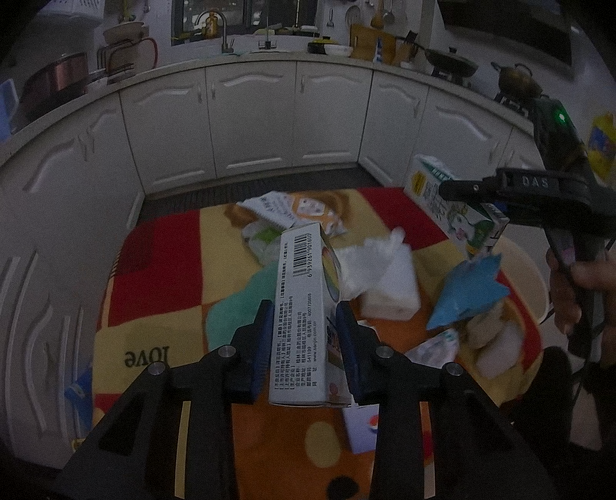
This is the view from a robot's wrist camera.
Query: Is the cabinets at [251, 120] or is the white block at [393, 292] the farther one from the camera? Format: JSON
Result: {"value": "cabinets"}
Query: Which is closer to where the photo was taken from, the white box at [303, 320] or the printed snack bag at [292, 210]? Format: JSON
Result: {"value": "white box"}
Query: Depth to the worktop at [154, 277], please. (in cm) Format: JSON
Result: {"value_cm": 24.6}
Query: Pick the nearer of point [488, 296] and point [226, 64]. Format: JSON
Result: {"value": "point [488, 296]"}
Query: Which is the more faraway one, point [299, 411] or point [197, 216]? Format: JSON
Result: {"value": "point [197, 216]"}
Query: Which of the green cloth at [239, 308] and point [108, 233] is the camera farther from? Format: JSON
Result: {"value": "point [108, 233]"}
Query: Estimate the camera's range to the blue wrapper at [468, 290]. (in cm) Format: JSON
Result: {"value_cm": 18.6}
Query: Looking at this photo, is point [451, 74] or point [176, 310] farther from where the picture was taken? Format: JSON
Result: {"value": "point [451, 74]"}
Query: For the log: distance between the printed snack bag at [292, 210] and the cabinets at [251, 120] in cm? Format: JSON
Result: {"value_cm": 105.0}
